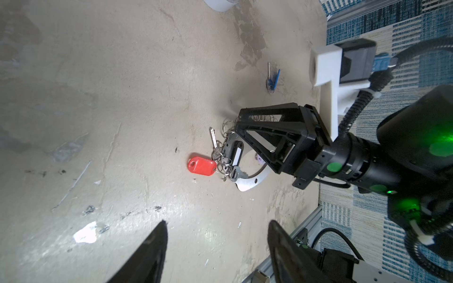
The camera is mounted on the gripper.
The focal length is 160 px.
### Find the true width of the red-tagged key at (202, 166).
2.2 cm

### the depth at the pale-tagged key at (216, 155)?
23.9 cm

